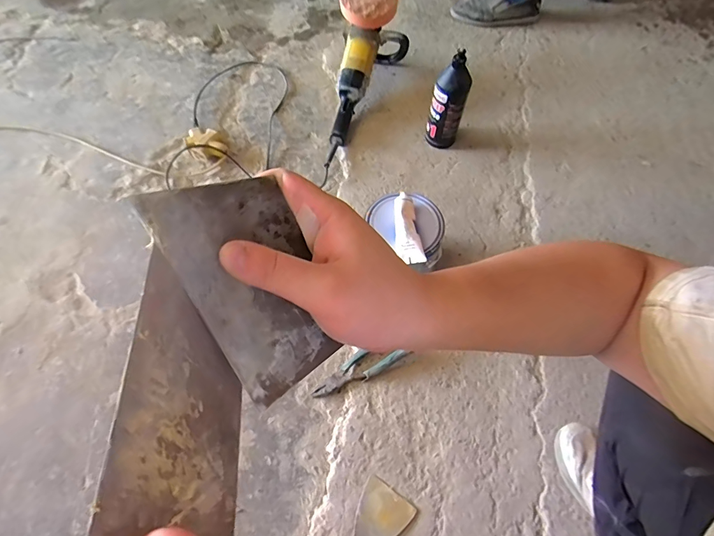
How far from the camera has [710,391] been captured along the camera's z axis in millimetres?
260

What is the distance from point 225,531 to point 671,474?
1.180 ft

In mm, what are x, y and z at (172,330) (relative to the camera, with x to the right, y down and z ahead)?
(-88, 30, 192)

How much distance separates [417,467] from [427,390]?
137 millimetres

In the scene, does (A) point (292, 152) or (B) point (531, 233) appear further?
(A) point (292, 152)

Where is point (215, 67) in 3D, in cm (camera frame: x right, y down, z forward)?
(-43.6, -61.8, 124.2)

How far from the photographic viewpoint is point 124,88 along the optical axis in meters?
1.185

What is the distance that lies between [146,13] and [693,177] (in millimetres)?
1671

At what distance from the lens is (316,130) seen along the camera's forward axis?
3.599ft

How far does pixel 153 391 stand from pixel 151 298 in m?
0.042

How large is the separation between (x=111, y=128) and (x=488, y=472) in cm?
124.0

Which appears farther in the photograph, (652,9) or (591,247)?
(652,9)

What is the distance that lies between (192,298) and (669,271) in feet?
1.191

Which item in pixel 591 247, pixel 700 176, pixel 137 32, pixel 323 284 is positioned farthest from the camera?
pixel 137 32

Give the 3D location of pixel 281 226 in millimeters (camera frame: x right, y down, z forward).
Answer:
(-44, -24, 237)

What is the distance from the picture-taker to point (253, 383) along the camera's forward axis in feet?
0.729

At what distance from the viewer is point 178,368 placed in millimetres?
188

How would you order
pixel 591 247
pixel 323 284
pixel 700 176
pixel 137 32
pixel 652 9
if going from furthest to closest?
pixel 137 32 > pixel 652 9 > pixel 700 176 > pixel 591 247 > pixel 323 284

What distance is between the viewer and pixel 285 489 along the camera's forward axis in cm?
73.3

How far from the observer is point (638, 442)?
354 mm

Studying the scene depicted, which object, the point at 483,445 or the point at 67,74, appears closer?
the point at 483,445

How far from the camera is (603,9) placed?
1.369 metres

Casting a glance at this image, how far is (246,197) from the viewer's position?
22.6 cm
